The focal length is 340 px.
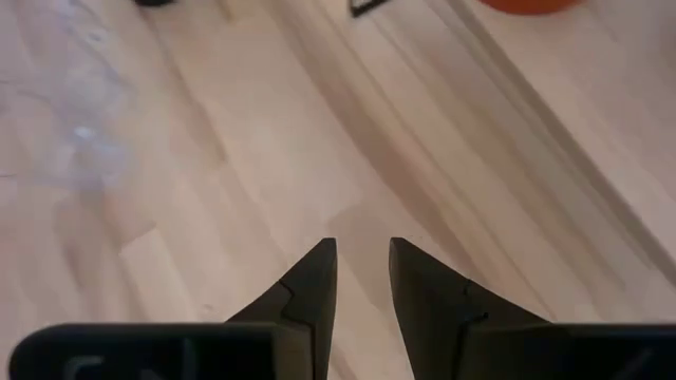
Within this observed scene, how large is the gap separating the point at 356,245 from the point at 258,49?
0.749 ft

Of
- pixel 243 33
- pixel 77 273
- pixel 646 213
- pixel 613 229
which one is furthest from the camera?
pixel 243 33

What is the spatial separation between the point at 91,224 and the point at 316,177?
226 millimetres

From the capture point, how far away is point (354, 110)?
0.33 metres

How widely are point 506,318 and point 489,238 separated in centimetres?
25.5

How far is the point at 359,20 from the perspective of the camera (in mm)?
355

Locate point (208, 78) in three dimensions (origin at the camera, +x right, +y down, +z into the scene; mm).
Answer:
(-133, -119, 358)

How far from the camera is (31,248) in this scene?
33.4 centimetres

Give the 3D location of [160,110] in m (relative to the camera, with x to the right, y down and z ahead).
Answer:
(-0.183, -0.085, 0.356)

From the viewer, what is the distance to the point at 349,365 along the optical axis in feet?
0.92

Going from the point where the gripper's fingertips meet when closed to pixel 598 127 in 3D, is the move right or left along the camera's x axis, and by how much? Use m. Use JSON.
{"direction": "right", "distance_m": 0.113}

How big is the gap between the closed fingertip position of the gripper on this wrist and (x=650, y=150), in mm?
146

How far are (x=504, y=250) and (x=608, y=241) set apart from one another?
0.09m

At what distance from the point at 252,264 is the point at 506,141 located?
0.835 ft

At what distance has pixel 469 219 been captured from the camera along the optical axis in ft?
0.98

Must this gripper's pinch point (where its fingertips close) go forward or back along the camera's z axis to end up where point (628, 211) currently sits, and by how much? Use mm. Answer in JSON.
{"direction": "forward", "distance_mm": 43}

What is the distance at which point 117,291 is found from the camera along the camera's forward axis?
1.032 feet

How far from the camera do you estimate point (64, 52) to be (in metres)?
0.39

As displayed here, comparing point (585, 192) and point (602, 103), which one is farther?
point (585, 192)

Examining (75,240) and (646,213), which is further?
(75,240)

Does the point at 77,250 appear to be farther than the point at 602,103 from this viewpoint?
Yes

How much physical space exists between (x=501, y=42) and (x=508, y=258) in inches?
7.26

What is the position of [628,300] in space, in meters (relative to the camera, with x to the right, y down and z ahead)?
(0.235, 0.087, 0.273)

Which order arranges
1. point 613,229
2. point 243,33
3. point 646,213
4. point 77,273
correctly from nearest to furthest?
point 646,213
point 613,229
point 77,273
point 243,33

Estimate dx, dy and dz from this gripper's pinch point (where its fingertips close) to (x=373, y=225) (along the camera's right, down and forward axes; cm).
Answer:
(2.3, 1.1, 19.7)

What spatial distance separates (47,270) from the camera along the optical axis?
326 millimetres

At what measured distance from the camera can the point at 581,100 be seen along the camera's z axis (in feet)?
0.54
